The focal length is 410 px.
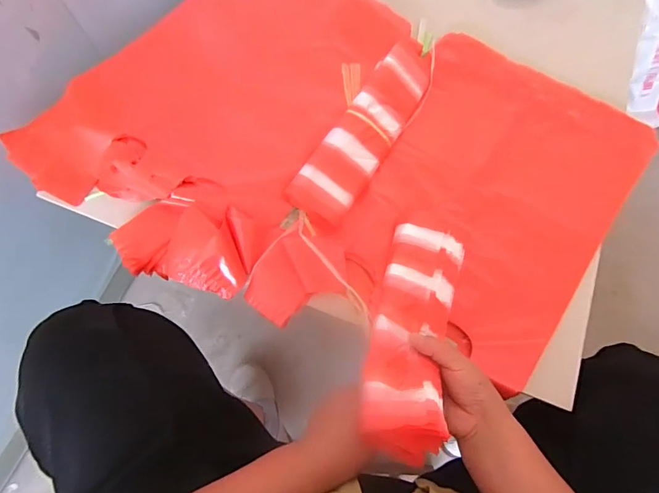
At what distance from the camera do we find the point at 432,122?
628 millimetres

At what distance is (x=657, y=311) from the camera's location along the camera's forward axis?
904 mm

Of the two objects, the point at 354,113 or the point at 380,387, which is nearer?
the point at 380,387

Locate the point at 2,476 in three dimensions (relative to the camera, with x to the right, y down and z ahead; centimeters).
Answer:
(-67.3, 47.2, 83.7)

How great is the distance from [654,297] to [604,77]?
0.50 metres

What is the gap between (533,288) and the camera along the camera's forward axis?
1.807 ft

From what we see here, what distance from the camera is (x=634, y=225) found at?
105.9 centimetres

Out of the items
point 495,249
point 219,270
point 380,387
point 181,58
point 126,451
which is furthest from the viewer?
point 181,58

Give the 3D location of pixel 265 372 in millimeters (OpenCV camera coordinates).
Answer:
(-143, 283, 914)

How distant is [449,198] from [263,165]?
27.8cm

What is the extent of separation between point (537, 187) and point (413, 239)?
22.6cm

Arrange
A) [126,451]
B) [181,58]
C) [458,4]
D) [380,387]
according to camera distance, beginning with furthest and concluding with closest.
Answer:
[458,4] > [181,58] > [126,451] > [380,387]

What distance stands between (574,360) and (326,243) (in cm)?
34.4

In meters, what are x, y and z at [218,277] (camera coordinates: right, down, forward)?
(-0.144, 0.040, 0.526)

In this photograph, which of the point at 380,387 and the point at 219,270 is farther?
the point at 219,270

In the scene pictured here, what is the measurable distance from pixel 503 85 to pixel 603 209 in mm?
246

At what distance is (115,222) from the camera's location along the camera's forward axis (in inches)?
23.93

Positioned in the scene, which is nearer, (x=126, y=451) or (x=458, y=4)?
(x=126, y=451)

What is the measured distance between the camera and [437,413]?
0.36 metres

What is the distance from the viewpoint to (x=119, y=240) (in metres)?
0.55

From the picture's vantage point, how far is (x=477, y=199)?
1.972 feet

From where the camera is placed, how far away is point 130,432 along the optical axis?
0.45m

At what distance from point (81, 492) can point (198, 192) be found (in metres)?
0.36
